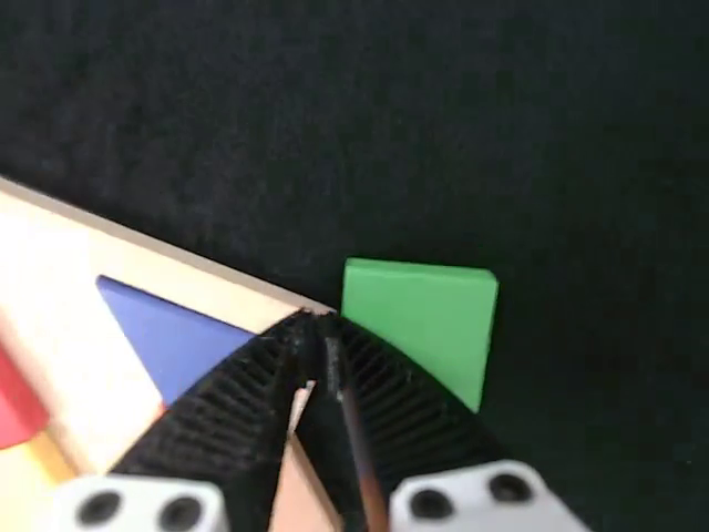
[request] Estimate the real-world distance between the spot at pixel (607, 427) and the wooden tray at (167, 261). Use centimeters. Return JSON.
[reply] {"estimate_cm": 13}
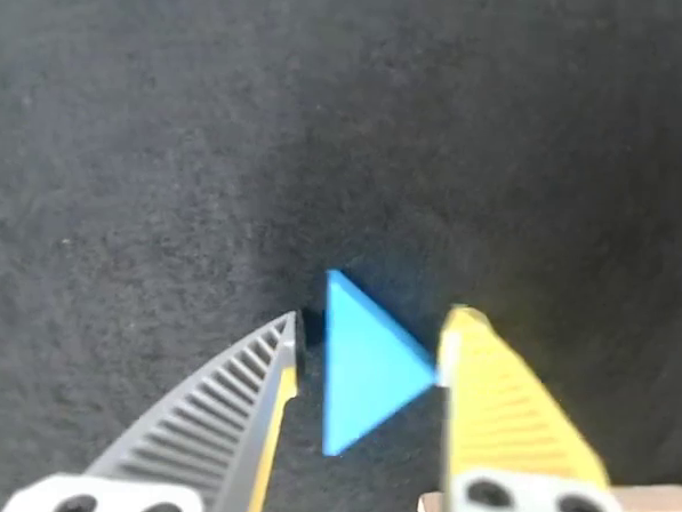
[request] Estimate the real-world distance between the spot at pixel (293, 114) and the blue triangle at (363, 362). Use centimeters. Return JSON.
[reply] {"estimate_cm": 5}
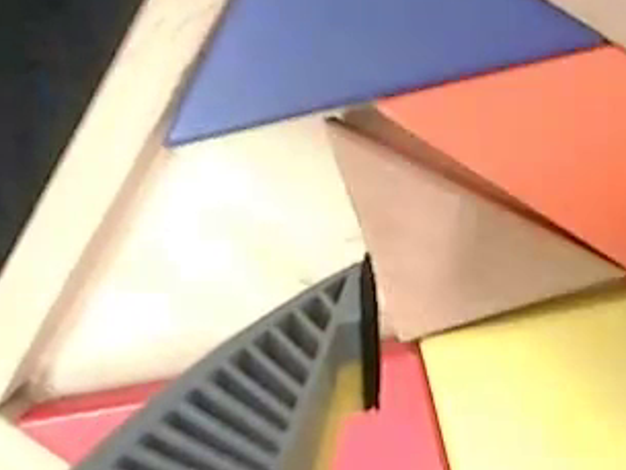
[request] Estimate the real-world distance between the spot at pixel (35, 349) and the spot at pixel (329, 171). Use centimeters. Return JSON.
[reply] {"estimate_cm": 6}
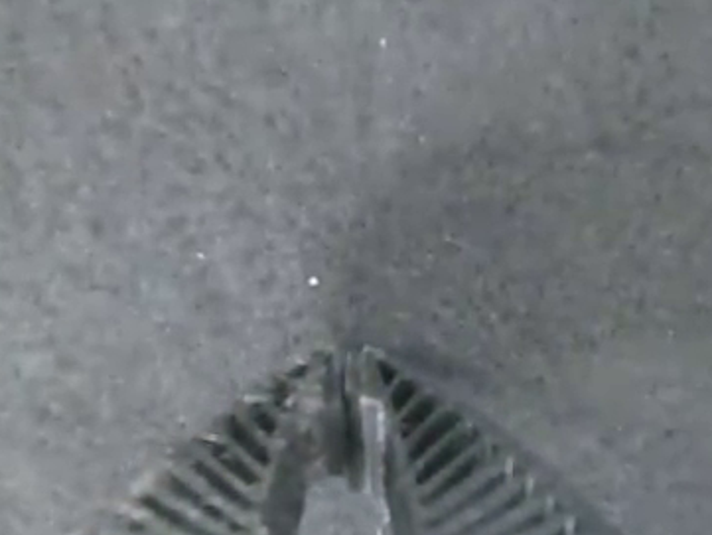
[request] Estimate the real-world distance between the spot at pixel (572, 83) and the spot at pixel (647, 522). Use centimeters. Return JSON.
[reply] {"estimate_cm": 7}
